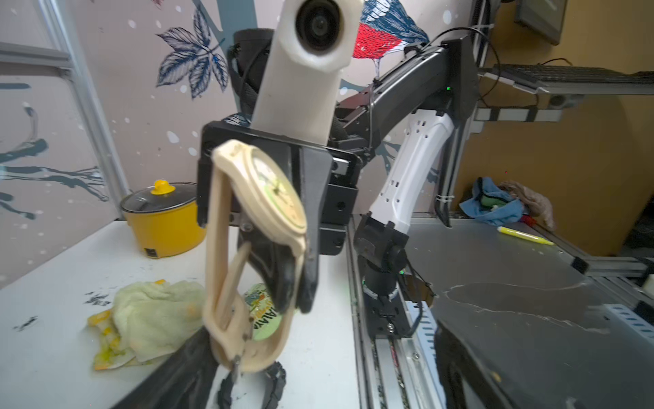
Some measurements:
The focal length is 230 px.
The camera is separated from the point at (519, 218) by 666 millimetres.
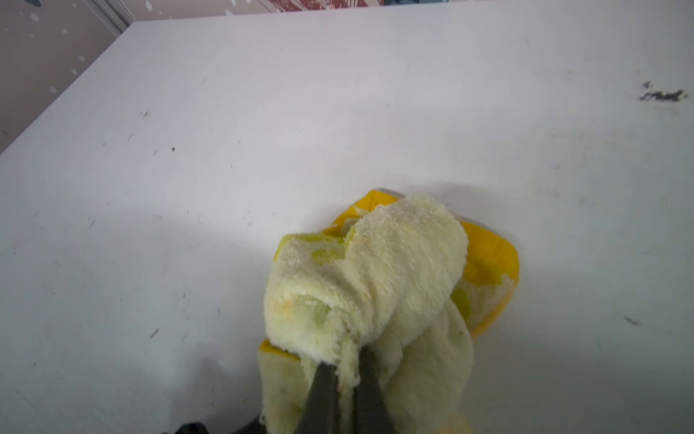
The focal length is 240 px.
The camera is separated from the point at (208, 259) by 210 millimetres.
